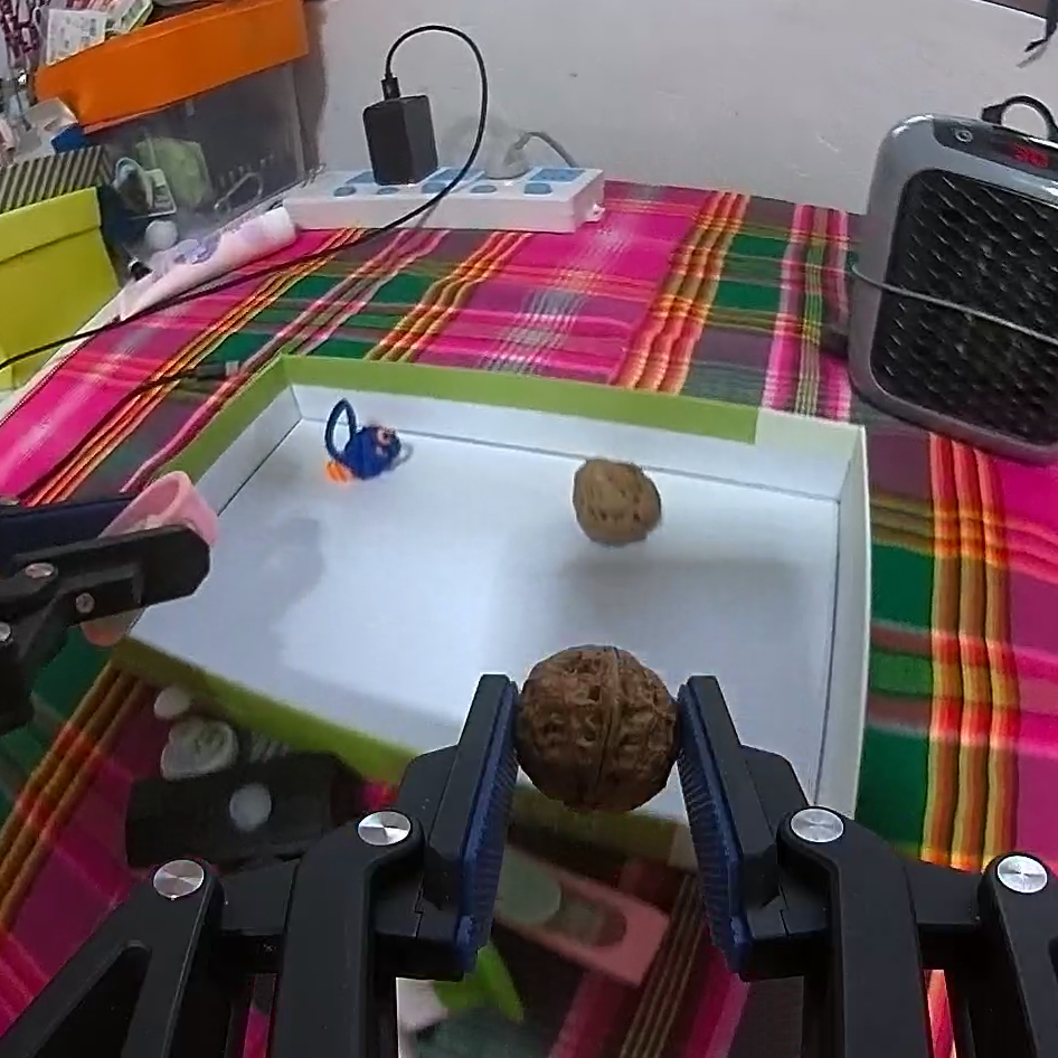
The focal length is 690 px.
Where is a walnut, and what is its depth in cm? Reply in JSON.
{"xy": [597, 719], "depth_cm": 10.7}
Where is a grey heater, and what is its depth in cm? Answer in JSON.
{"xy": [1001, 265], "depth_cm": 20.6}
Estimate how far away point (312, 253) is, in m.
0.447
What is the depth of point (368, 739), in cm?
14.8
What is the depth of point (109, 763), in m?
0.176
